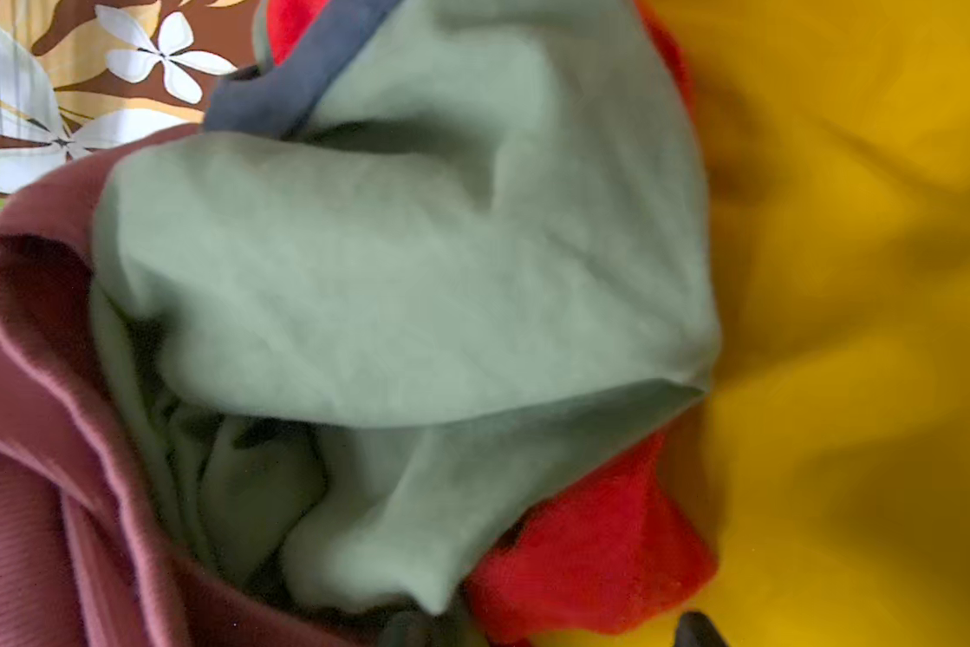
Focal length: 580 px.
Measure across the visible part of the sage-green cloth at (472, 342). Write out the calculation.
True size ≈ 9.2 cm
Edge pixels: (304, 123), (577, 478)
Apparent size = sqrt((577 - 304)^2 + (478 - 123)^2) = 448 px
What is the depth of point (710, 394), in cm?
12.0
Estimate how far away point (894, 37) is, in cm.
10.9
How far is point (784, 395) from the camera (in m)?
0.111
